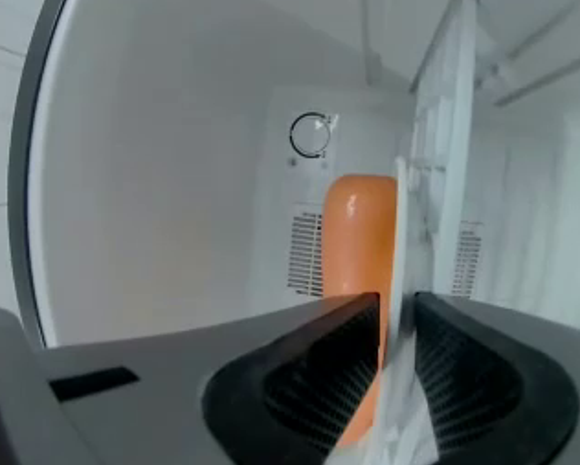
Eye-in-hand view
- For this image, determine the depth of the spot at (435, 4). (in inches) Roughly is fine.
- Maybe 3 in.
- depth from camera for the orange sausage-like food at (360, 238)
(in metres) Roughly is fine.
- Somewhere near 0.13 m.
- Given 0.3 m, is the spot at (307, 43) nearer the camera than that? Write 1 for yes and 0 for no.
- 1
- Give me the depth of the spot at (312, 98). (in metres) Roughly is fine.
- The camera is 0.26 m from the spot at (312, 98).
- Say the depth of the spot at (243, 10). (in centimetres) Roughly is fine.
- I'd say 13 cm.
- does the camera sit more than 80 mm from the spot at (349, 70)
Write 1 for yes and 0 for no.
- 1
